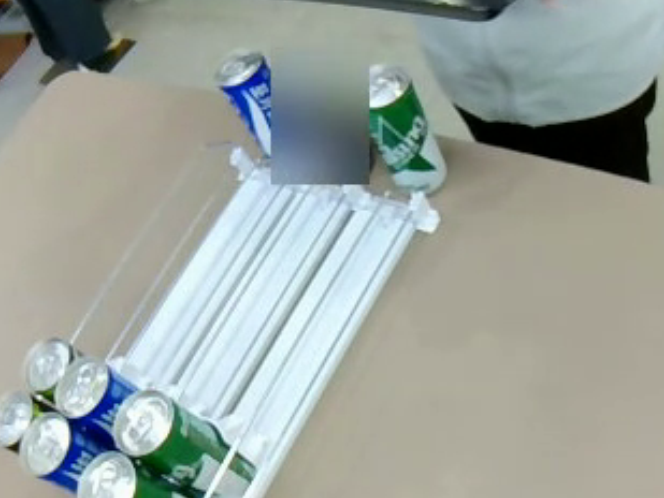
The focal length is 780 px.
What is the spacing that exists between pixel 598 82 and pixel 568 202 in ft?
0.89

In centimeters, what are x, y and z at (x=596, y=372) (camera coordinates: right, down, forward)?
(20.5, 9.4, 57.9)

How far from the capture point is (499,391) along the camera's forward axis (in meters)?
0.60

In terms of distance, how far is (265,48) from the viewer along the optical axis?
8.242 feet

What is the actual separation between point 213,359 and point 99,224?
0.923 ft

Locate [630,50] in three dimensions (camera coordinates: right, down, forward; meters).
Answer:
(0.331, -0.231, 0.823)

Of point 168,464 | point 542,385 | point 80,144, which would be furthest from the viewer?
point 80,144

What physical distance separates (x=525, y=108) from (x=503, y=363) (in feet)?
1.45

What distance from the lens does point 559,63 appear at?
842 mm

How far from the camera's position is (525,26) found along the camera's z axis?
0.81 metres

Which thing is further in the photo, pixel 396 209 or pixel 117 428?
pixel 396 209

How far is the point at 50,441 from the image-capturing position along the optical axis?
564 millimetres

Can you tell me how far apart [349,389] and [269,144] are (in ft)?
0.94

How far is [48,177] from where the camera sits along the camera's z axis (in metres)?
1.00

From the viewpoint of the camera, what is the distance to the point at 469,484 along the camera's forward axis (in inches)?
22.42

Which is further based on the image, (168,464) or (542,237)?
(542,237)

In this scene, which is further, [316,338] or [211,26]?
[211,26]

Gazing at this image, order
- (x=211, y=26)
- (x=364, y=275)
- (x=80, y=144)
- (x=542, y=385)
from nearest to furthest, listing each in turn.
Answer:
1. (x=542, y=385)
2. (x=364, y=275)
3. (x=80, y=144)
4. (x=211, y=26)

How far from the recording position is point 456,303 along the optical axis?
0.66m

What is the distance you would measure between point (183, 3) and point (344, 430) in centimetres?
254.0

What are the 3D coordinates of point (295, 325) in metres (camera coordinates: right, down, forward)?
(-0.033, 0.068, 0.704)

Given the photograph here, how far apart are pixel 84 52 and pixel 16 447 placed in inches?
90.79

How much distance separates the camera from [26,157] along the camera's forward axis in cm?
105.4
